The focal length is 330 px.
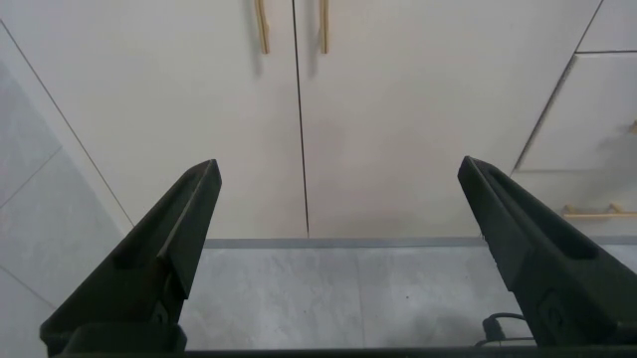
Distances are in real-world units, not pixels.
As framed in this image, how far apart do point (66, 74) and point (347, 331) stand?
2.298ft

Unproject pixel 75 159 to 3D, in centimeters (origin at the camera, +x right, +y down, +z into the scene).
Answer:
(-44.0, -4.2, 60.6)

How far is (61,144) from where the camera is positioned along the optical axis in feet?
1.910

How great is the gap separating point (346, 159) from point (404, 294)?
38.2 centimetres

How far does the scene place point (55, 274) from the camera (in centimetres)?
57.8

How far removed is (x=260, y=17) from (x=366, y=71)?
0.563 ft

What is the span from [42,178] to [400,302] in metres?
0.746

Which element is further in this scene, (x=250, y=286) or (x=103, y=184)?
(x=250, y=286)

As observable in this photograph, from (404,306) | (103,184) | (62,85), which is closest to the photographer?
(62,85)

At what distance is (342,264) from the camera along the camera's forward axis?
0.834m

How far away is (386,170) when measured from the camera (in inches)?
24.52

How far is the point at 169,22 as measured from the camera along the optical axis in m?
0.443

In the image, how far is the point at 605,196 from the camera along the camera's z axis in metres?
0.660

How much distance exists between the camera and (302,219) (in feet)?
2.364

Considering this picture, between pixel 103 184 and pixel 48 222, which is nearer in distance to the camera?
pixel 48 222

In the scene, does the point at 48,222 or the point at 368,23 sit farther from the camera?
the point at 48,222

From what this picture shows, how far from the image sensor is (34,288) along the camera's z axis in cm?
53.9

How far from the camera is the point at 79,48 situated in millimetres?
468

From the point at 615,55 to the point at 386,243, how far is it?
57.6 centimetres

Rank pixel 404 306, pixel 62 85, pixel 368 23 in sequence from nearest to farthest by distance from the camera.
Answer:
1. pixel 368 23
2. pixel 62 85
3. pixel 404 306

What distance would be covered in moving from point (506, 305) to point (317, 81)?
0.666 metres

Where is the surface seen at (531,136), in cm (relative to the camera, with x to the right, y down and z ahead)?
(38.6, -8.0, 56.8)

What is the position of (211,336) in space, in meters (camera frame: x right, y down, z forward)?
(-0.221, 0.337, 0.712)
